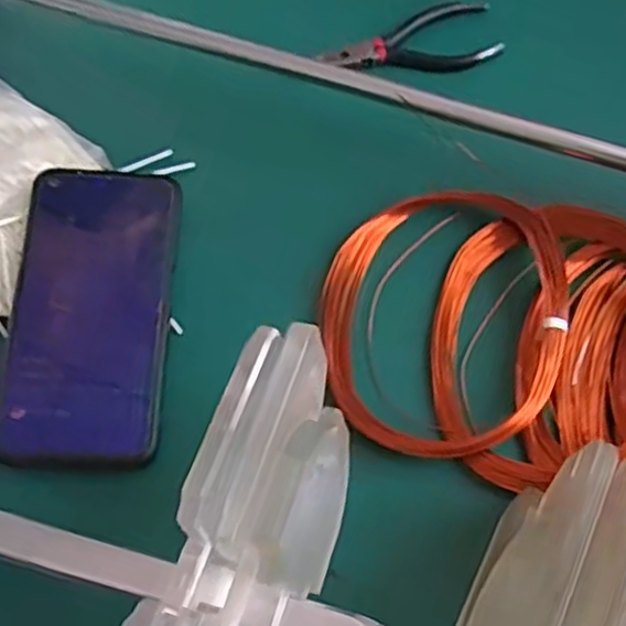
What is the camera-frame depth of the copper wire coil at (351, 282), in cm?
39.0
